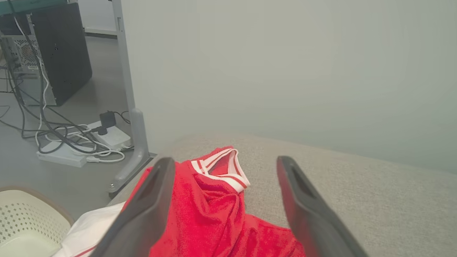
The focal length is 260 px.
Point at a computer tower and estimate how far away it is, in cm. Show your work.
Position in the image: (49, 24)
Opposite edges: (35, 10), (53, 105)
Apparent span = √((53 − 35)² + (105 − 10)²) = 97 px
Physical span ≈ 44.8 cm
Distance from the camera = focal length × physical span ÷ apparent span = 260 × 44.8 ÷ 97 = 120.1 cm
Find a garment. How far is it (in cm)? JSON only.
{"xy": [222, 253], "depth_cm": 21.1}
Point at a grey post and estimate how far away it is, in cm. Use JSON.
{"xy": [136, 126], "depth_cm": 84.6}
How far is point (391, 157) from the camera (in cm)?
67.5
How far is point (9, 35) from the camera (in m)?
1.027
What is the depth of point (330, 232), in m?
0.070
